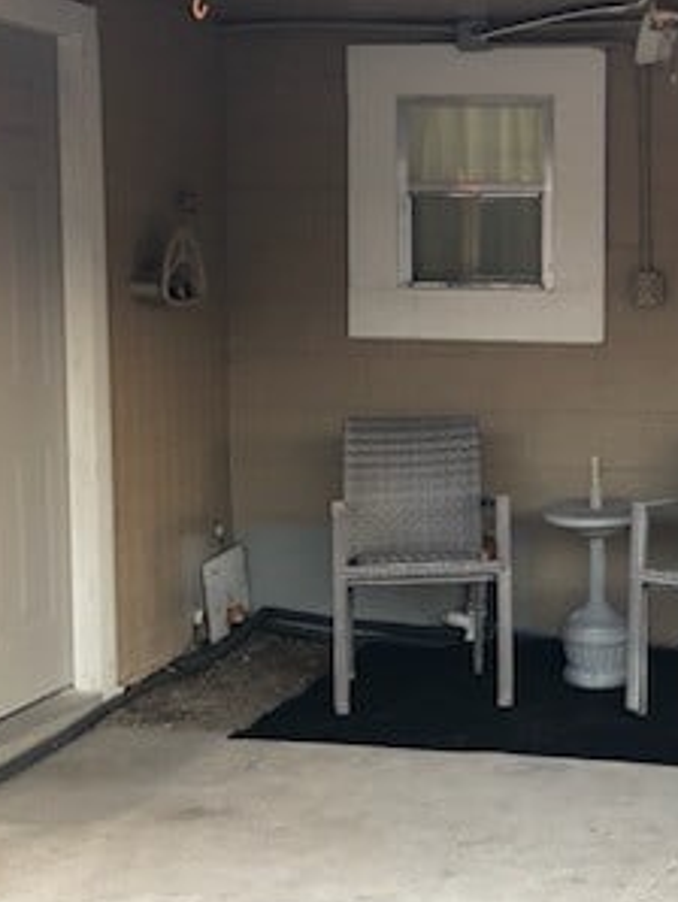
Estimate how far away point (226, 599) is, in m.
5.49
